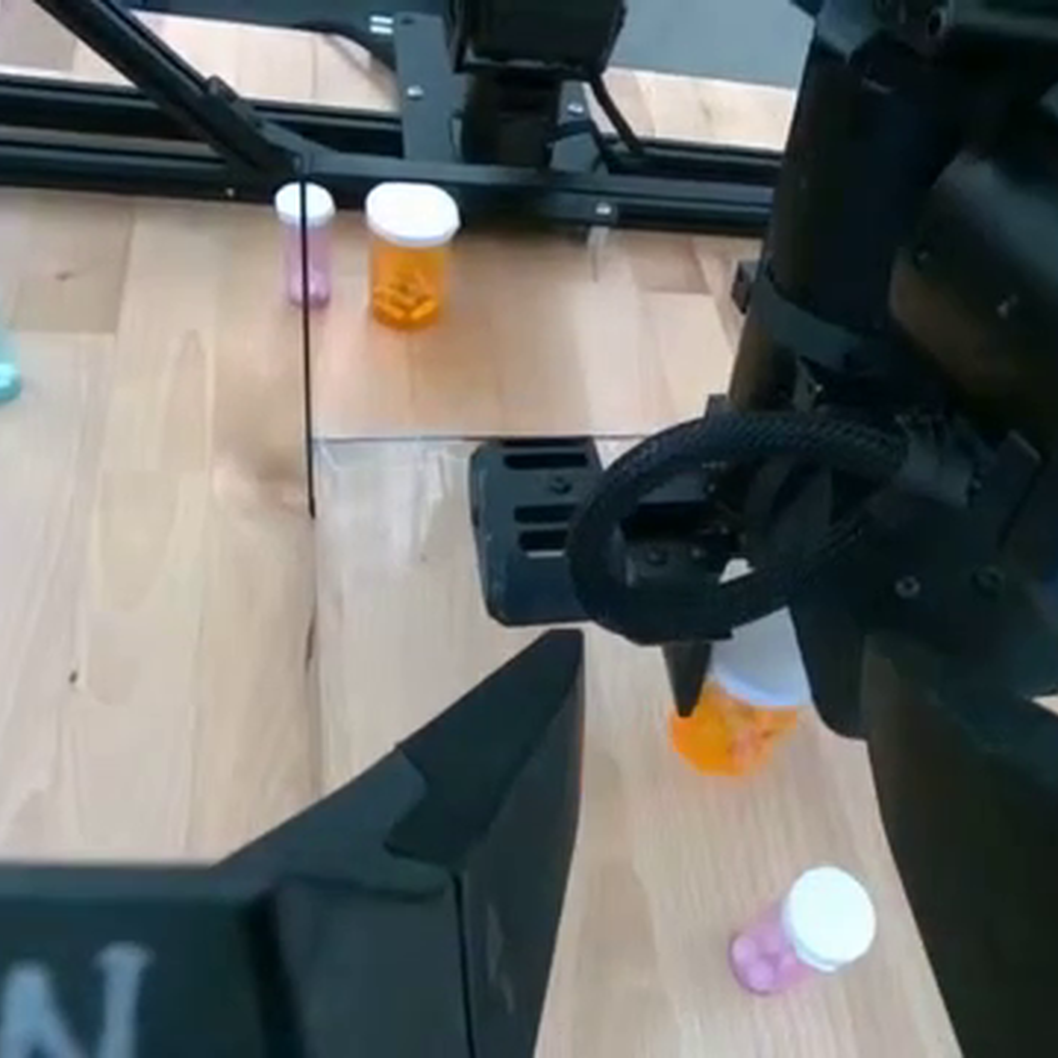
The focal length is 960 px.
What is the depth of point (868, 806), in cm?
36.4
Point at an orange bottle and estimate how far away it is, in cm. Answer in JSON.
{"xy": [753, 695], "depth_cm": 30.2}
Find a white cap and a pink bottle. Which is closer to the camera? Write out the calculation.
White cap: pixel (412, 216), depth ≈ 47.2 cm
Pink bottle: pixel (803, 938), depth ≈ 27.0 cm
Depths: 27.0 < 47.2
Answer: pink bottle
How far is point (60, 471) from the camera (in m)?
0.420
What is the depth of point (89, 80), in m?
0.562
